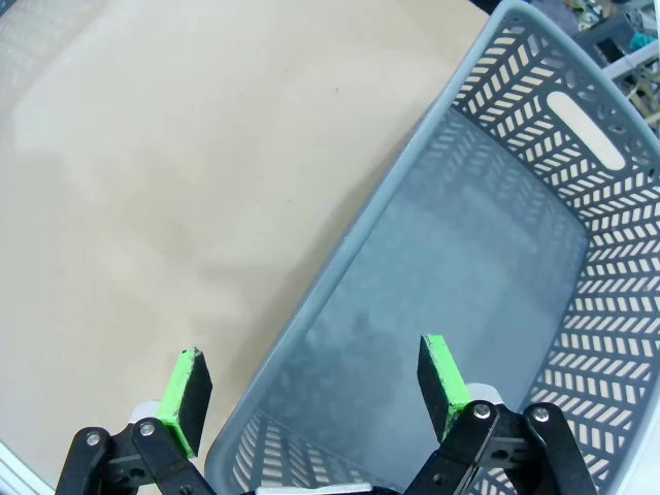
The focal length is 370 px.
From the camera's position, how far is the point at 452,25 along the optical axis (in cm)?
30.8

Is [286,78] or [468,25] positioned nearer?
[286,78]

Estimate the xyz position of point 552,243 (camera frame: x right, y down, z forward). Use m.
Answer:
(0.197, -0.011, 0.291)

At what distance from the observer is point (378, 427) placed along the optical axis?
245mm

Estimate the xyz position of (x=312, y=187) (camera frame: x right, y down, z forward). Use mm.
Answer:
(-11, -49, 261)

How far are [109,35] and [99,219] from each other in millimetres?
167

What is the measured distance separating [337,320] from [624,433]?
21.1cm

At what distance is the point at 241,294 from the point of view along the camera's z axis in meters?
0.243

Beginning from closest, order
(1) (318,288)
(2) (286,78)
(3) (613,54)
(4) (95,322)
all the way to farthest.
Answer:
(1) (318,288)
(4) (95,322)
(2) (286,78)
(3) (613,54)

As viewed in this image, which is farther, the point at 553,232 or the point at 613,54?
the point at 613,54

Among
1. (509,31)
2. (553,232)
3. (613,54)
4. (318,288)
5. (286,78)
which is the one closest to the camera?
(318,288)

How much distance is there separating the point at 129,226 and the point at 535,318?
323 millimetres

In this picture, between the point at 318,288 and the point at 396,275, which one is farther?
the point at 396,275

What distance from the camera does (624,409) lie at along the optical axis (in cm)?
17.4

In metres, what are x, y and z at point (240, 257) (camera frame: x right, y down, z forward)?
(-0.059, 0.001, 0.246)

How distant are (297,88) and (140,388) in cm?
24.6

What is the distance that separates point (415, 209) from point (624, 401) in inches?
8.10

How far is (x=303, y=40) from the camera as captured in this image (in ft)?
0.899

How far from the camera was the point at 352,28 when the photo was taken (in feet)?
0.933

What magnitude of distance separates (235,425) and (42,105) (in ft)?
0.971

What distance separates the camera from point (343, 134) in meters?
0.270

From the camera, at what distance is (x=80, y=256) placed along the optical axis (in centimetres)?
22.4

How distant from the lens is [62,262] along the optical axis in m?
0.220
